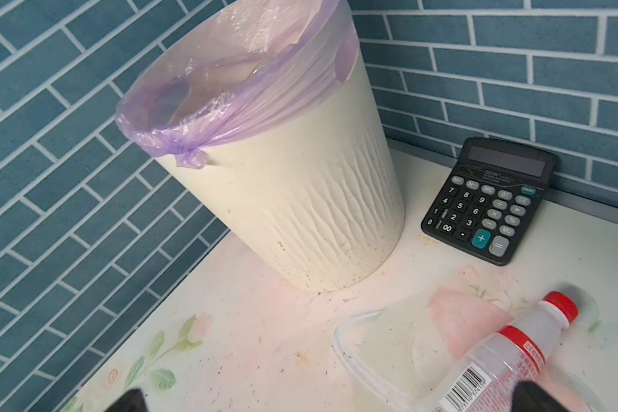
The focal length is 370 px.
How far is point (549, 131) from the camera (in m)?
0.434
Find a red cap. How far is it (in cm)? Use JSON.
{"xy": [556, 297], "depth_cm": 36.0}
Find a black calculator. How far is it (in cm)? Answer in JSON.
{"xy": [480, 214], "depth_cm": 46.3}
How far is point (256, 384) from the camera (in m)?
0.469
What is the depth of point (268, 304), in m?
0.539
